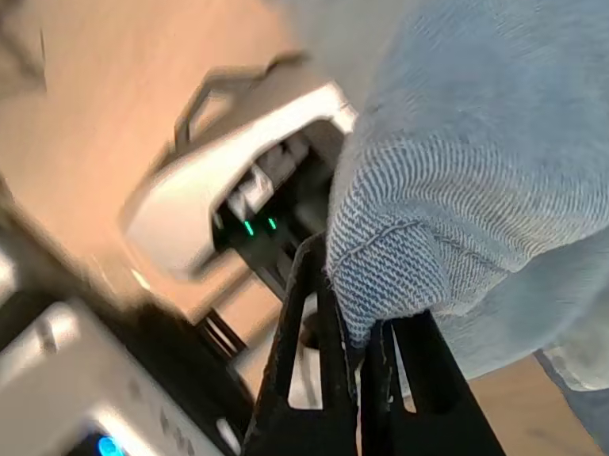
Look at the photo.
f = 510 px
- Of the surface at column 188, row 355 and the surface at column 141, row 450, which lies nearer to the camera?
- The surface at column 141, row 450
- Find the depth of the surface at column 179, row 447. [m]
- ~0.307m
- Does the camera see the surface at column 520, row 418 from a shorter distance than the surface at column 109, row 417? (yes/no)
- No
- From this vantage point, how far off is the surface at column 5, row 346, in m?
- ~0.313m
- At what distance from the camera does the surface at column 10, row 328 appear, in m?
- ~0.311m
